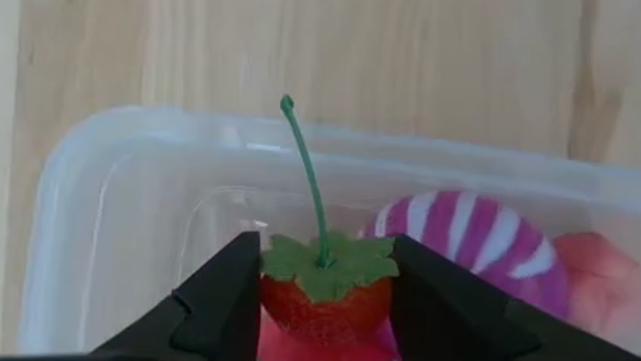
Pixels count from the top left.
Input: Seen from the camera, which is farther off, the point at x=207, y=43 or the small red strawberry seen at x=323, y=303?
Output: point at x=207, y=43
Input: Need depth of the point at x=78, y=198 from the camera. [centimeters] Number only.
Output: 16.7
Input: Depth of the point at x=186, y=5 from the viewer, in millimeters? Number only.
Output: 163
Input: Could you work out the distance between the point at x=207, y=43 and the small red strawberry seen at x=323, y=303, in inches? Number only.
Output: 4.2
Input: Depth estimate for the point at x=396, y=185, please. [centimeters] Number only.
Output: 15.9
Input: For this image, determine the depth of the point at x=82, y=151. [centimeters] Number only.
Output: 16.6
